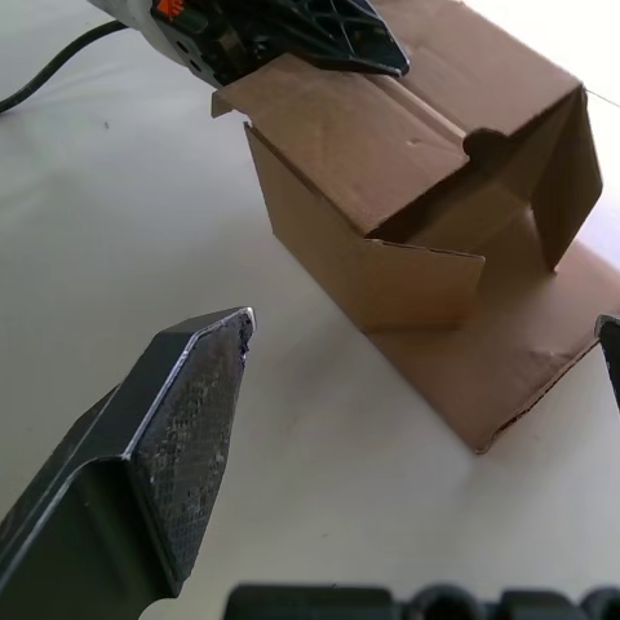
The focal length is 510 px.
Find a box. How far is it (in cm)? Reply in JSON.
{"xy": [456, 147], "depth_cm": 15.8}
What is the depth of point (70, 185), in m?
0.243
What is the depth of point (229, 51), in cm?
18.6
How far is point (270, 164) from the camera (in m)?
0.172
